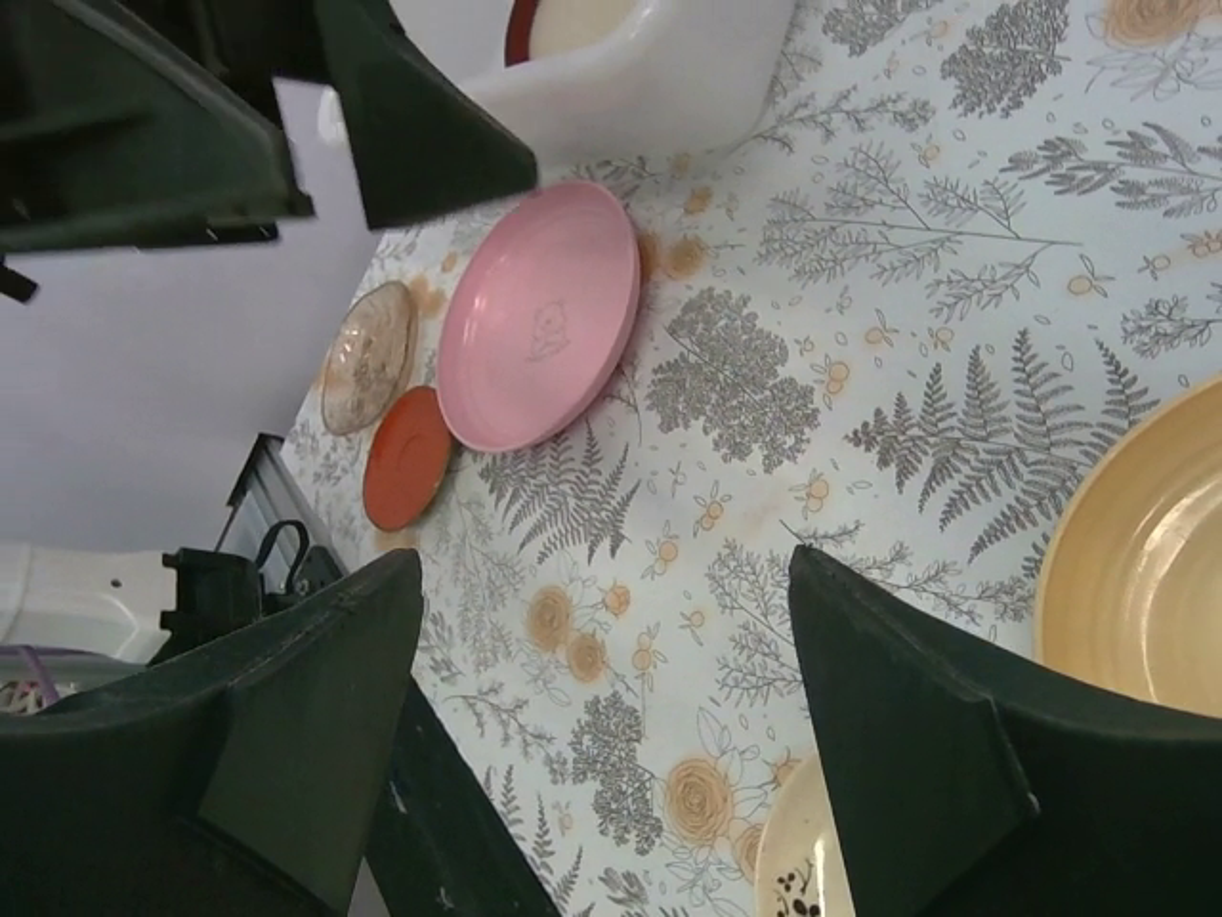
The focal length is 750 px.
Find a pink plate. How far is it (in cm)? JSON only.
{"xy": [541, 316], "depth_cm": 54.2}
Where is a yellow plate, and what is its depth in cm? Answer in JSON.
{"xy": [1131, 581], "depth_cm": 26.4}
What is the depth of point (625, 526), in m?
0.44
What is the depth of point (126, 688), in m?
0.08
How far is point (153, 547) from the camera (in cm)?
82.7
